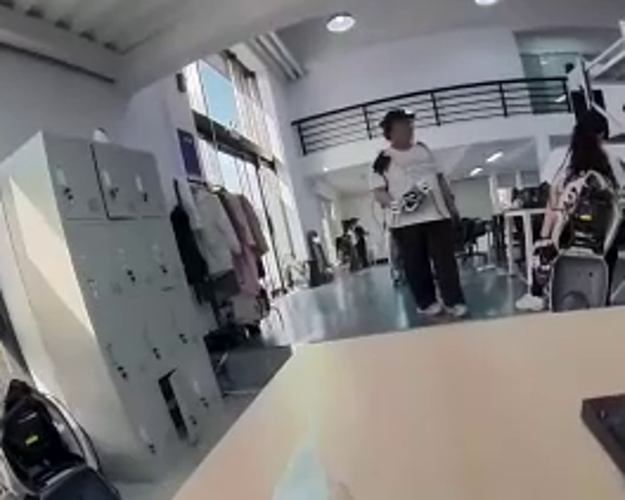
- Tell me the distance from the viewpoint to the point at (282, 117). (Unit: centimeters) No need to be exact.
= 605
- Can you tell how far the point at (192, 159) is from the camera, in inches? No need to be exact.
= 146
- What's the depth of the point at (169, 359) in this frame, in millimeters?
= 1958
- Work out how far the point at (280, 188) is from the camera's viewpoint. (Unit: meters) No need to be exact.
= 5.67
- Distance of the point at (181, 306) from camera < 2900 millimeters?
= Yes
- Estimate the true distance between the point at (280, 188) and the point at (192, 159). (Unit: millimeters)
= 2084
